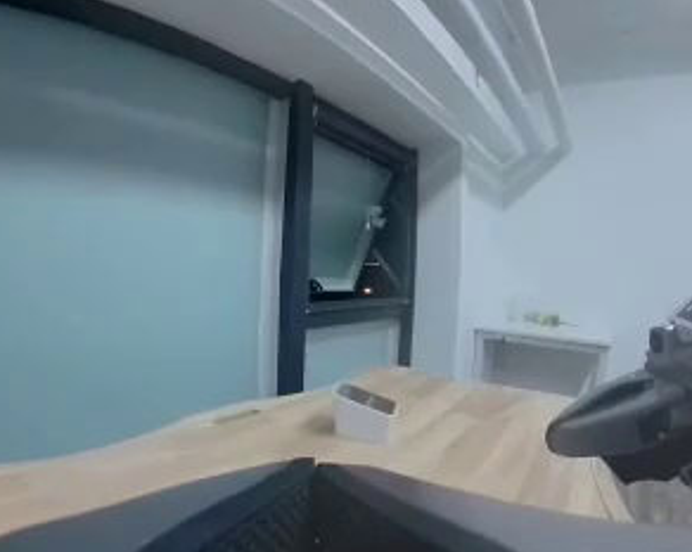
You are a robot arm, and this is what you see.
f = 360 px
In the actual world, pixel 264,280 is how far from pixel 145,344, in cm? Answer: About 50.9 centimeters, straight-line.
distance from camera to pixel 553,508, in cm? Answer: Depth: 43.8 centimeters.
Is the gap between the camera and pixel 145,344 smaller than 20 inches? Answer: No.
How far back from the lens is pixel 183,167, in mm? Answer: I'd say 1061 millimeters.
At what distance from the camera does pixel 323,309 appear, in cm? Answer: Roughly 149.6 centimeters.
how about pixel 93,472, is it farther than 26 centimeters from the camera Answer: Yes.
